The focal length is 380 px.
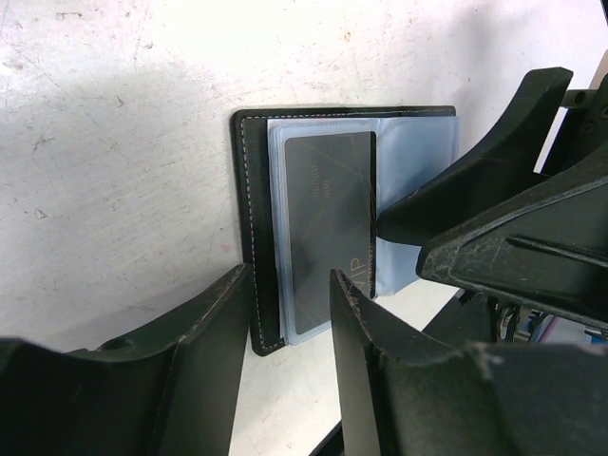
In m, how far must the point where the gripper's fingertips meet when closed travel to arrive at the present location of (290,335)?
0.036

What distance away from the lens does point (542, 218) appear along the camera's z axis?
138 mm

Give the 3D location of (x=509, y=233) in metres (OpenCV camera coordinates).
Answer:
(0.078, 0.000, 0.139)

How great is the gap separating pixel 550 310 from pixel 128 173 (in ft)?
0.529

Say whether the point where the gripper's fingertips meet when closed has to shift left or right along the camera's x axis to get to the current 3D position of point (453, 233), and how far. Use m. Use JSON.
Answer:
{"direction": "right", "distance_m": 0.062}

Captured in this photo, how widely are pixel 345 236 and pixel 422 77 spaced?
0.105 metres

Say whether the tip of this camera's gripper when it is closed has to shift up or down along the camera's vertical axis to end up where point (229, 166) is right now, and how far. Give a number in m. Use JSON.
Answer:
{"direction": "up", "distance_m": 0.042}

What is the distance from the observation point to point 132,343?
0.240 ft

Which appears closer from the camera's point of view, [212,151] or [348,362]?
[348,362]

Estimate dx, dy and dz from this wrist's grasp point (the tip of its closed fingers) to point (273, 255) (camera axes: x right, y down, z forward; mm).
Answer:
(-7, -8, 8)

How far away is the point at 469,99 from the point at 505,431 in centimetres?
26.1

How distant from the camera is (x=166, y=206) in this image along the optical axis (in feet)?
0.419

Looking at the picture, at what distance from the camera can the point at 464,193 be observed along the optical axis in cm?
18.7

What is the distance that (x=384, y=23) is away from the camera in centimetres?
18.2

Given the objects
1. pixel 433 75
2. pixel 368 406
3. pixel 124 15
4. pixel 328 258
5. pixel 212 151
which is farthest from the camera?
pixel 433 75

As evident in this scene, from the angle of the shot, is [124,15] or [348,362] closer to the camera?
[348,362]

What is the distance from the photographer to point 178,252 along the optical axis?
5.24 inches

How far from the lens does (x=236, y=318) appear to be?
117 millimetres

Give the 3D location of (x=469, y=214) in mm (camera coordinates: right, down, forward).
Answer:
(86, -9, 190)

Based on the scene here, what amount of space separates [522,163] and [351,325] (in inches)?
6.01

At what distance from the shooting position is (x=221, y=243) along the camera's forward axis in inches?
5.68

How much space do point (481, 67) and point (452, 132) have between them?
63mm

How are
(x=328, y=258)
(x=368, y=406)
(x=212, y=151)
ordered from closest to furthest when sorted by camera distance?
(x=368, y=406)
(x=212, y=151)
(x=328, y=258)

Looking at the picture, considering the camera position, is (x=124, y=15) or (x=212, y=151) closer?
(x=124, y=15)

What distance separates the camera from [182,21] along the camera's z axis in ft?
0.395

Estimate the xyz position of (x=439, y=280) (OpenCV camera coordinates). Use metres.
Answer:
(0.052, 0.018, 0.142)

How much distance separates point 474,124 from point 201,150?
20.5cm
